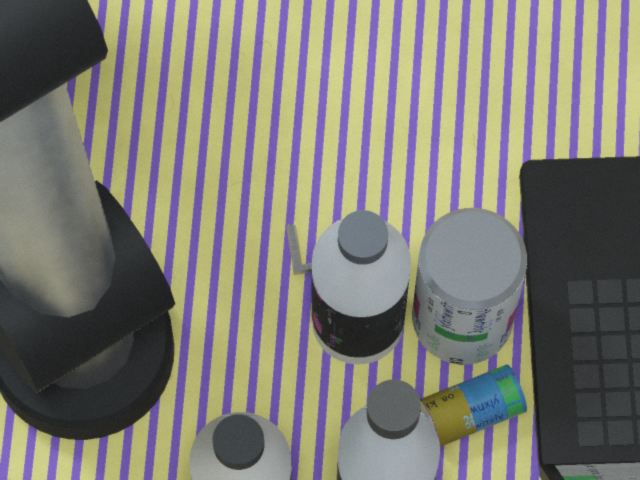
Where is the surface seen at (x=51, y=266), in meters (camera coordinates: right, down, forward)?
(-0.151, 0.015, 1.538)

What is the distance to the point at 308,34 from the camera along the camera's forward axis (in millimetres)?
1848

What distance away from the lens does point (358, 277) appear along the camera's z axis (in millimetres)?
1644

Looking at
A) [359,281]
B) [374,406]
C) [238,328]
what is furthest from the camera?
[238,328]

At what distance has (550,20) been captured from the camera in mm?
1852

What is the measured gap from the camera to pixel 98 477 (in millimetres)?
1743

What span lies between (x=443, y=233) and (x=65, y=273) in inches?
9.86

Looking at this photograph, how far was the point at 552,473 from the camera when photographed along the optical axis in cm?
169.7

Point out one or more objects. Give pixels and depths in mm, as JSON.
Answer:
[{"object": "bottle", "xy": [359, 288], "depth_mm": 1650}, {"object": "battery", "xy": [474, 404], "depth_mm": 1727}]

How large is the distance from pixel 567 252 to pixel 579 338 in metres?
0.059

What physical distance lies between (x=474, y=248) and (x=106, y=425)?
0.262m

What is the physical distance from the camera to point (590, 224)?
1.790m

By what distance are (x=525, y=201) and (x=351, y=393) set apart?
17.2 cm

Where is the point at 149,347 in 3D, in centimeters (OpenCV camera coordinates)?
(-10.8, 6.8, 173.6)

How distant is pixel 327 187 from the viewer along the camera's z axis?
1.811 metres

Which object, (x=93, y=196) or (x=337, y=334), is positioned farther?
(x=337, y=334)

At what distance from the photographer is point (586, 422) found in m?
1.744

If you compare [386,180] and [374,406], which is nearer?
[374,406]
